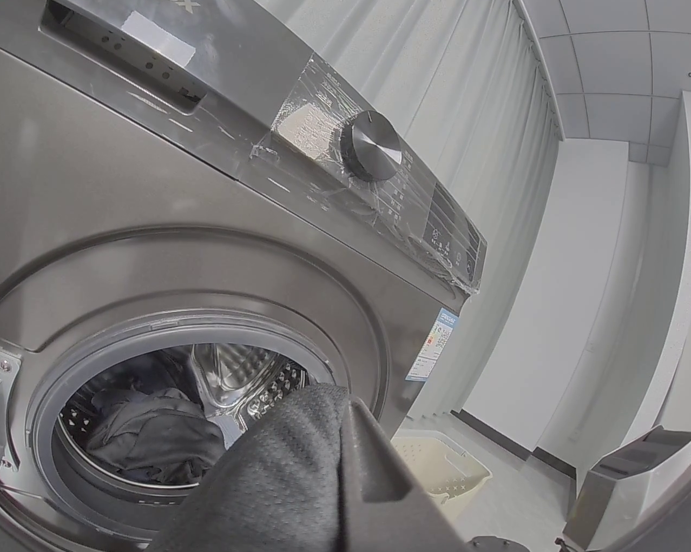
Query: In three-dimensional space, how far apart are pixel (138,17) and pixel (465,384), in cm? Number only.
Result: 253.4
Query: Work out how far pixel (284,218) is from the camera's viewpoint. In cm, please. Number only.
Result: 19.9
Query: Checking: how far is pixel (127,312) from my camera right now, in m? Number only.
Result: 0.161
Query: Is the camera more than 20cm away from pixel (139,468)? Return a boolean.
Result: True
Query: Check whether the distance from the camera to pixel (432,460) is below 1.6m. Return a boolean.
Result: True
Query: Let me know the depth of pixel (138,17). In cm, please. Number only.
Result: 9.2
